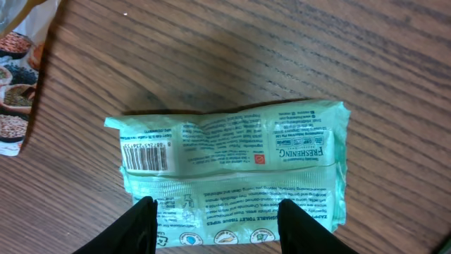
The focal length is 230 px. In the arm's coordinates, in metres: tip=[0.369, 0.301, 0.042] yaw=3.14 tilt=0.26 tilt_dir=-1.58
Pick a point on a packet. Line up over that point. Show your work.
Packet: pixel (218, 164)
Going straight down, the gripper lands at: (223, 187)
Offset right in the picture ≈ -0.002 m
Offset up in the picture ≈ 0.012 m
Picture right, in the arm's axes = (cos(yaw), sin(yaw)) = (cos(3.14), sin(3.14)) = (-1.000, 0.002)
Picture up, in the arm's axes = (-sin(yaw), cos(yaw)) = (-0.002, -1.000)
Move = offset right * picture right + offset up * picture up = -0.002 * (-1.000, 0.002) + 0.012 * (-0.002, -1.000) = (0.002, -0.012) m
Target = tip + move = (0.369, 0.301) + (0.002, -0.012) = (0.371, 0.289) m
Distance to move = sqrt(0.002^2 + (-0.012)^2) = 0.012 m
Lined up before the move (within 0.02 m)? 0.012 < 0.02, so yes
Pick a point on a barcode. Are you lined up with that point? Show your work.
Barcode: pixel (144, 158)
Going straight down, the gripper lands at: (223, 187)
Offset right in the picture ≈ -0.040 m
Offset up in the picture ≈ 0.014 m
Picture right, in the arm's axes = (cos(yaw), sin(yaw)) = (cos(3.14), sin(3.14)) = (-1.000, 0.002)
Picture up, in the arm's axes = (-sin(yaw), cos(yaw)) = (-0.002, -1.000)
Move = offset right * picture right + offset up * picture up = -0.040 * (-1.000, 0.002) + 0.014 * (-0.002, -1.000) = (0.040, -0.014) m
Target = tip + move = (0.369, 0.301) + (0.040, -0.014) = (0.409, 0.287) m
Distance to move = sqrt(0.040^2 + (-0.014)^2) = 0.042 m
Lined up (within 0.02 m)? 0.042 >= 0.02, so no
